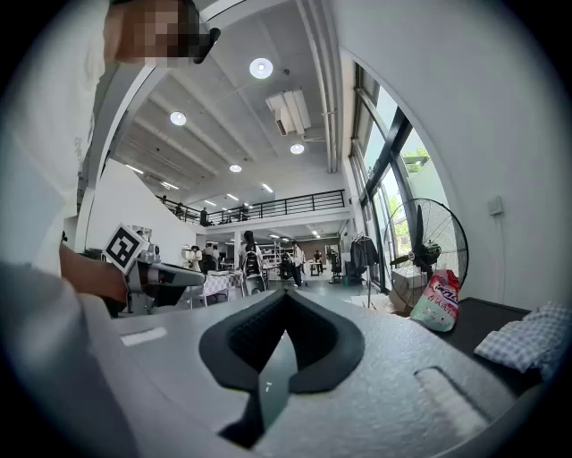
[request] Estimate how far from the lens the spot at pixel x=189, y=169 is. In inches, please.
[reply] approx. 200.0 in
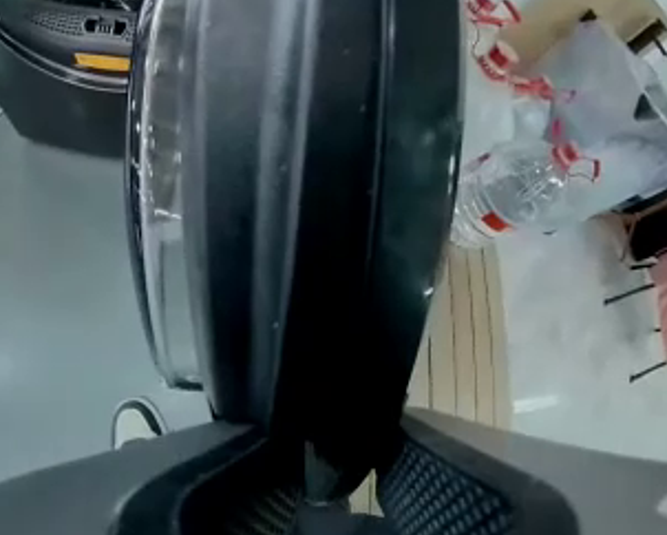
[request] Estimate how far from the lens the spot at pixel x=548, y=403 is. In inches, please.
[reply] approx. 47.2 in
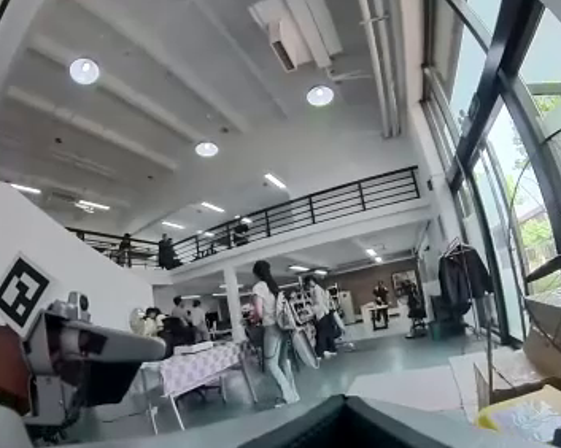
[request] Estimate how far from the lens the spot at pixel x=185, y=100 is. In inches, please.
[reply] approx. 184.7 in
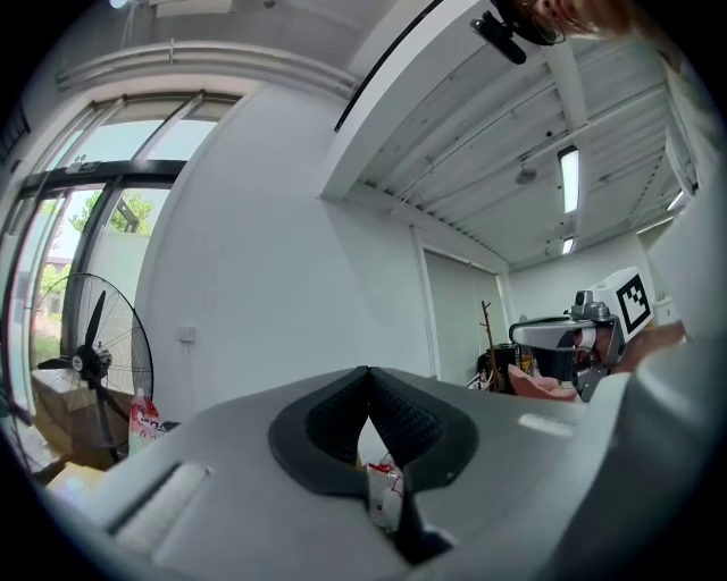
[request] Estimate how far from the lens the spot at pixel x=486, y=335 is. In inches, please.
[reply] approx. 112.3 in
